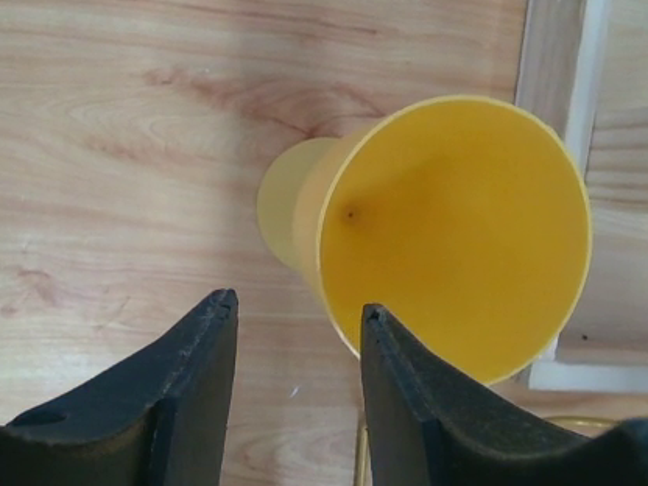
Depth estimate for point 363,324, please. Give it in cm. Answer: I'd say 13.1 cm.
depth from camera for point 366,49
Give it in cm. Answer: Estimated at 32.3 cm.
Estimate depth: point 290,329. Give it in cm. Answer: I'd estimate 33.2 cm.
Find the depth of point 502,332. Give it in cm. Answer: Approximately 19.2 cm.
Give me the range from the camera to point 390,47. Give it in cm. Answer: Approximately 32.6 cm.
